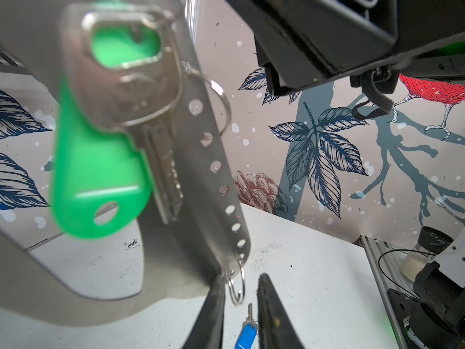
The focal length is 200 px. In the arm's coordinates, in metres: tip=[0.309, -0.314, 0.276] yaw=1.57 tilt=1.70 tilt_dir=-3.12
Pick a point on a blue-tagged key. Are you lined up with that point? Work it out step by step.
Blue-tagged key: pixel (248, 332)
Going straight down, the gripper lands at: (240, 281)
Gap right in the image ≈ 0.052 m
Gap up in the image ≈ 0.152 m (as if seen from straight overhead; perspective puts the point's pixel below the landing spot)
Image right, in the arm's axes = (cos(yaw), sin(yaw)) = (cos(1.57), sin(1.57)) = (0.001, 1.000)
Image up, in the arm's axes = (-sin(yaw), cos(yaw)) = (-1.000, 0.001)
Move = gap right × image right + gap up × image up = 0.052 × (0.001, 1.000) + 0.152 × (-1.000, 0.001) = (-0.152, 0.052) m
New position = tip + move = (0.309, -0.314) + (-0.152, 0.052) = (0.157, -0.262) m
Distance to move = √((-0.152)² + 0.052²) = 0.161 m
Lined up (within 0.02 m)? 0.161 ≥ 0.02, so no
